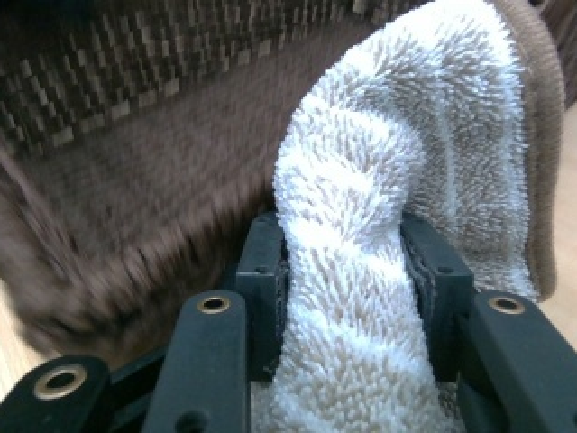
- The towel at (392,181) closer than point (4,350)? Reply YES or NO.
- YES
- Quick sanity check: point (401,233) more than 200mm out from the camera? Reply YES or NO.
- NO
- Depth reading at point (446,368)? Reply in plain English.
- 78mm or so.
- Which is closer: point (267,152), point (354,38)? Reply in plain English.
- The closer one is point (267,152).
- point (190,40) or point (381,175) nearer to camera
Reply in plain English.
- Going with point (381,175).
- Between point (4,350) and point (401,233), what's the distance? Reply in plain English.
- 223mm or so.
